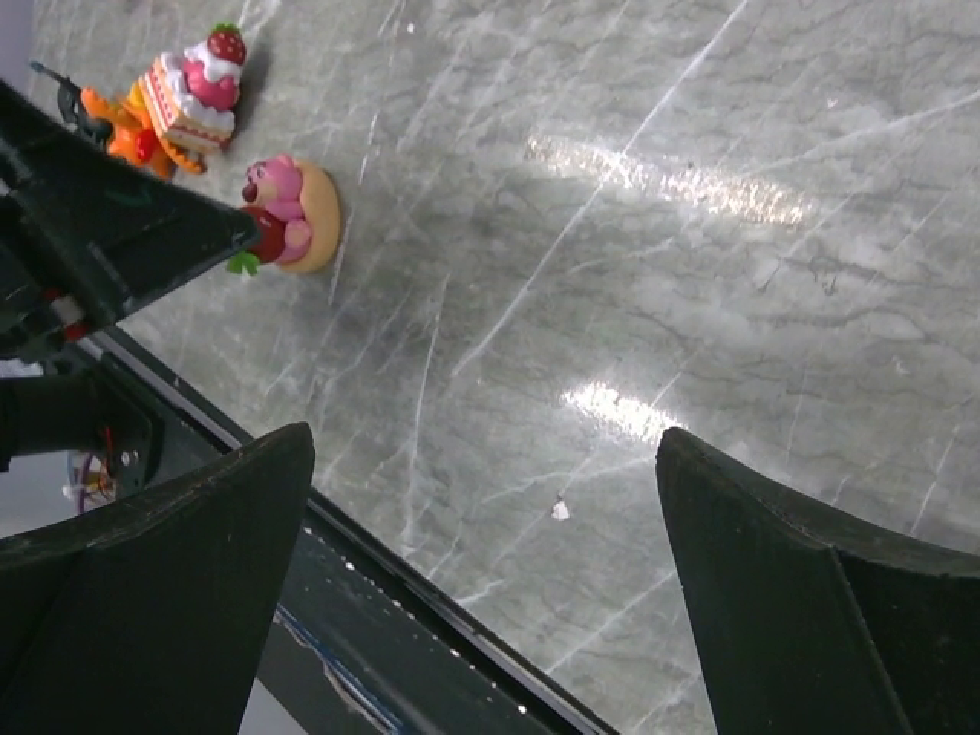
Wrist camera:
fingertips to the small strawberry-topped cream-cake plastic toy at 189,88 under 80 cm? Answer yes or no.

Yes.

Should the TCP slide left or right to align with the pink bear toy at 273,187? Reply in plain English.

That's left.

I'd like the distance from the camera to the pink bear toy at 273,187. Reply in plain English.

It's 31.3 cm away.

